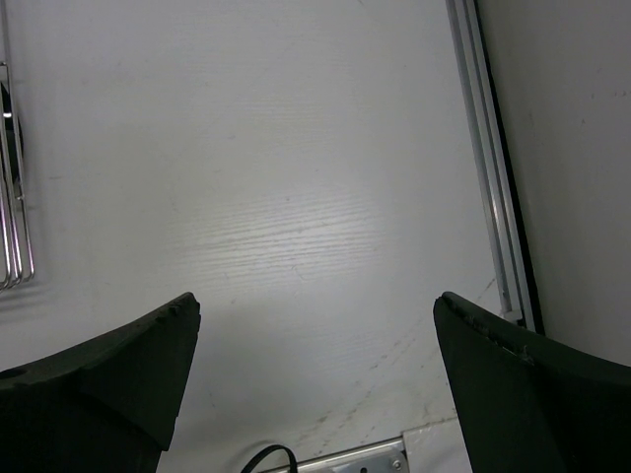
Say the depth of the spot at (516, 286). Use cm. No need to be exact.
About 41 centimetres from the camera.

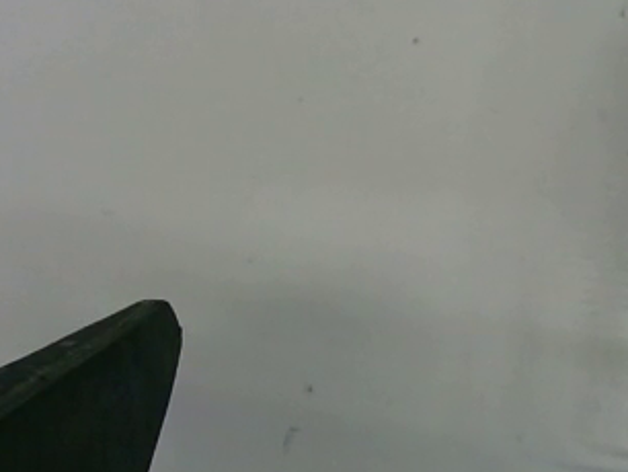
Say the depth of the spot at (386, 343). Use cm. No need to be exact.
About 33 centimetres from the camera.

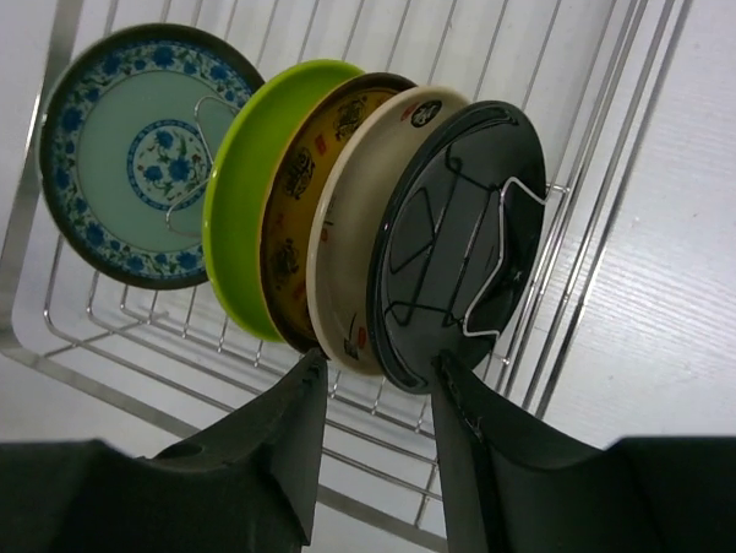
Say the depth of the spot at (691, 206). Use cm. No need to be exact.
About 28 centimetres from the camera.

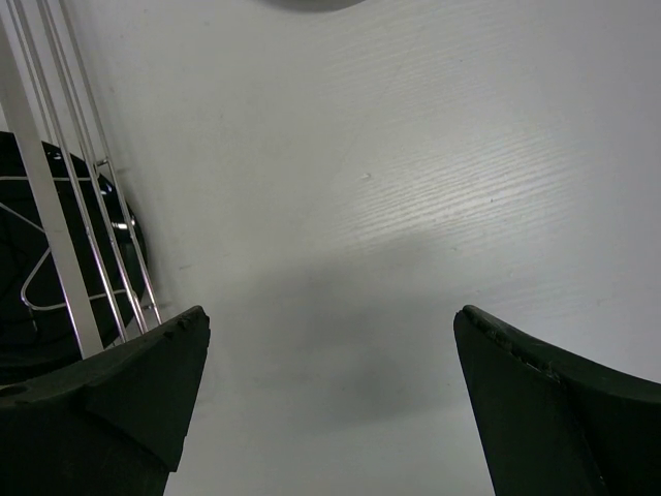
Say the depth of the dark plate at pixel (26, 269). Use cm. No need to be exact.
About 23 centimetres from the camera.

